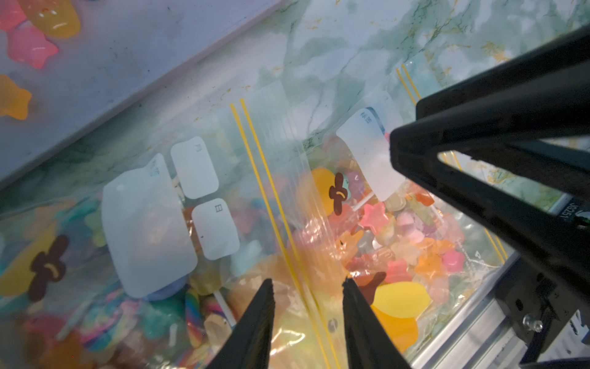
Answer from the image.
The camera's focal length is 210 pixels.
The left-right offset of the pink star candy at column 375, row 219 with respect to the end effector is 0.05 meters right.
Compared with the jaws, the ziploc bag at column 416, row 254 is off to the right.
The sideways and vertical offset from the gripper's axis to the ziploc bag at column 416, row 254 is 0.08 meters right and 0.03 meters down.
